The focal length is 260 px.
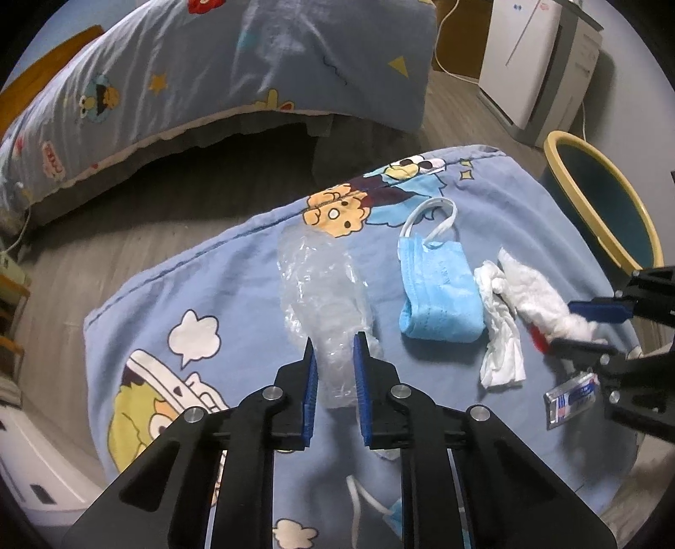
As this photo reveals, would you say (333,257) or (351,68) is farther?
(351,68)

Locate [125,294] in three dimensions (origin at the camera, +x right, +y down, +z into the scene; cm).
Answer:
(-19.3, 1.4, 17.7)

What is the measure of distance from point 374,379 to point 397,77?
1.355 ft

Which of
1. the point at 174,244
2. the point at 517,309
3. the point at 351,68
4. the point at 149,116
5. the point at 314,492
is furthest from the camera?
the point at 174,244

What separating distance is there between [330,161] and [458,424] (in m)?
0.525

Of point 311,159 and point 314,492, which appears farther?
point 311,159

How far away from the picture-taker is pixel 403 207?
0.202 m

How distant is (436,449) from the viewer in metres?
0.053

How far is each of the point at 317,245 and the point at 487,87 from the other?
3.612 feet

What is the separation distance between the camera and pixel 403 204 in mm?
203

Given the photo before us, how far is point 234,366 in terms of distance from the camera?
0.159m

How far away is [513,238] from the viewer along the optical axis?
183 mm

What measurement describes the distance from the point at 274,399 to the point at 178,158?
0.851 metres

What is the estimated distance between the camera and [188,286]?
18.1cm

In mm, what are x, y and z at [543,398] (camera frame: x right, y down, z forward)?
(152, 88, 131)

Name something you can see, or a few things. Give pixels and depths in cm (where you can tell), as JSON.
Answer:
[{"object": "white appliance", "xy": [532, 55]}, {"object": "crumpled clear plastic bag", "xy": [321, 279]}, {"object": "bed", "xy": [211, 63]}, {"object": "blue cartoon-print cloth", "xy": [220, 292], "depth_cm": 17.9}]

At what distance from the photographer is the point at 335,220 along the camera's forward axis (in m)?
0.203

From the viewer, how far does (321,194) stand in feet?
0.690
